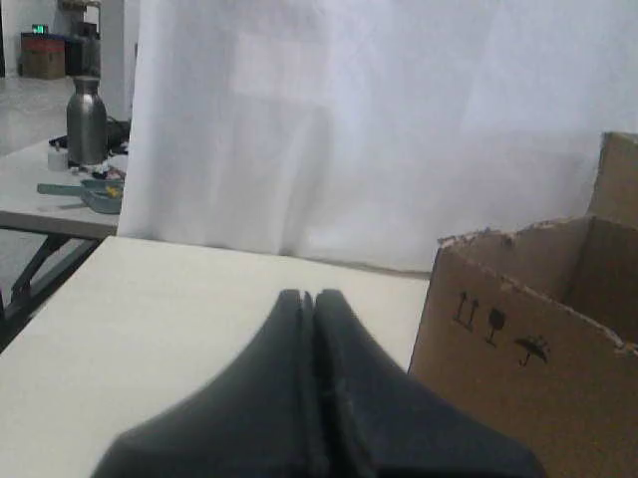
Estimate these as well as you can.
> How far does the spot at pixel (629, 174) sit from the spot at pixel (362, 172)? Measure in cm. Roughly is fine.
Measured point to point, the spot at pixel (362, 172) and the spot at pixel (629, 174) are 30 cm apart.
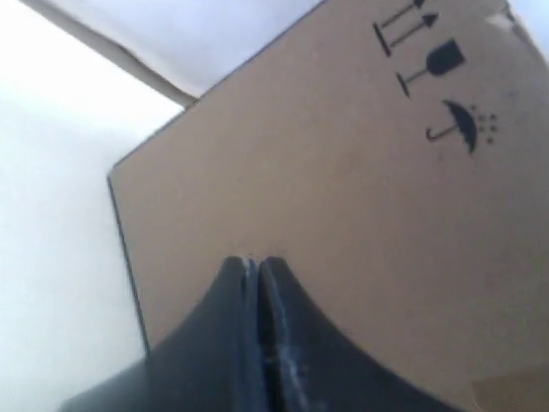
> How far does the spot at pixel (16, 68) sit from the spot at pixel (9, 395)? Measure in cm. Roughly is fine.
Measured point to point, the spot at pixel (9, 395) and the spot at pixel (16, 68) are 16 cm apart.
